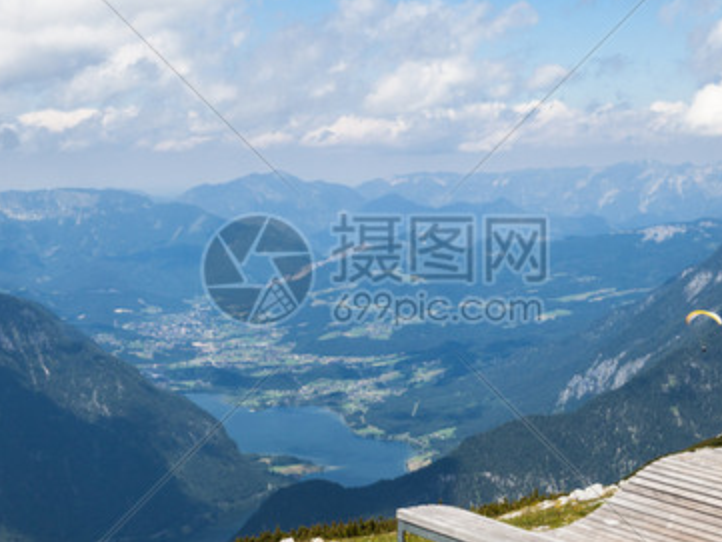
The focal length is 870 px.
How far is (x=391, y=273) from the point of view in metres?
29.2

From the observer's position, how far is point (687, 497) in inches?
476

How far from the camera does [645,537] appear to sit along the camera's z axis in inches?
455

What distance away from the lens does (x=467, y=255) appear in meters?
26.4

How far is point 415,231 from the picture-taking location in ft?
97.4

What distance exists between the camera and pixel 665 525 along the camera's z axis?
38.8ft

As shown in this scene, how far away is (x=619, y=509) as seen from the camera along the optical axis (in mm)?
12514

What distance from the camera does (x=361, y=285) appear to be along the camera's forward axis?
3619cm

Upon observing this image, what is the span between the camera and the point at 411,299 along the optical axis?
2965 centimetres
